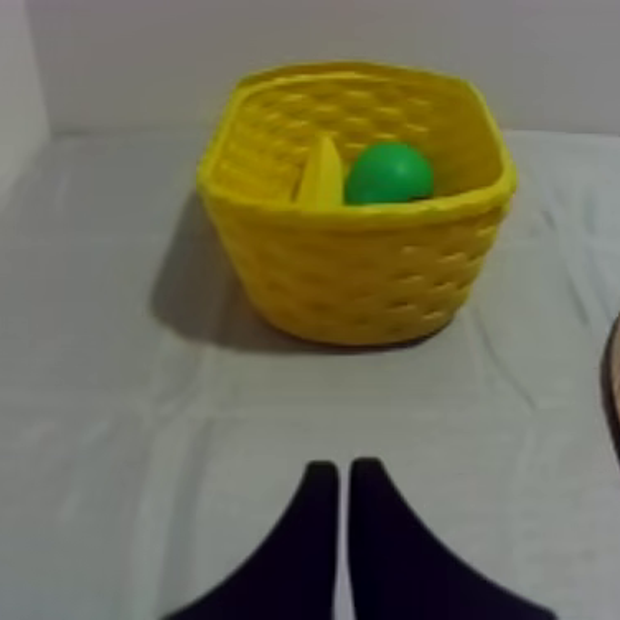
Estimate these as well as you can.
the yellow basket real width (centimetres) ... 17.4
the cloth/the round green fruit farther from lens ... round green fruit
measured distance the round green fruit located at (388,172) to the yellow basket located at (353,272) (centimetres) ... 13.5
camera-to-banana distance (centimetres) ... 49.0
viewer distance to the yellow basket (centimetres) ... 35.2
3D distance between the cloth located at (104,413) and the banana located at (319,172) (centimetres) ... 24.7
